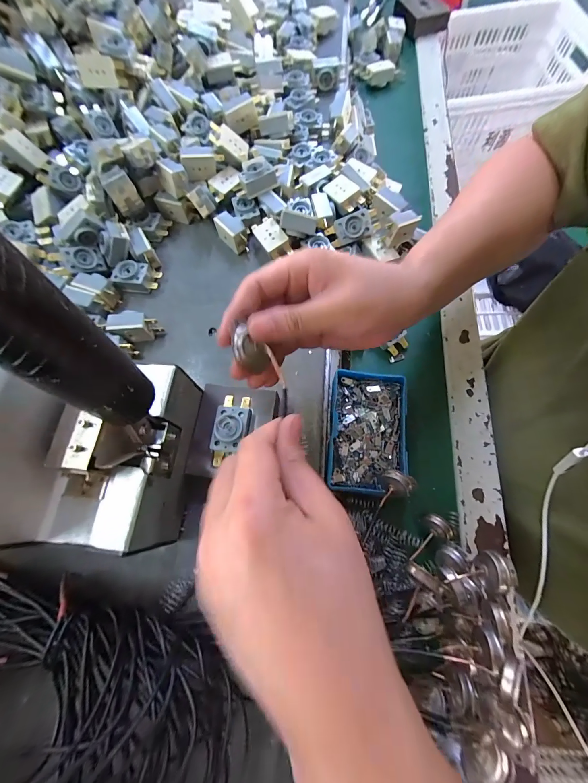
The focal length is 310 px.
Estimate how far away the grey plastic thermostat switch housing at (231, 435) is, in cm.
26.1
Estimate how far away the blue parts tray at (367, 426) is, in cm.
30.1
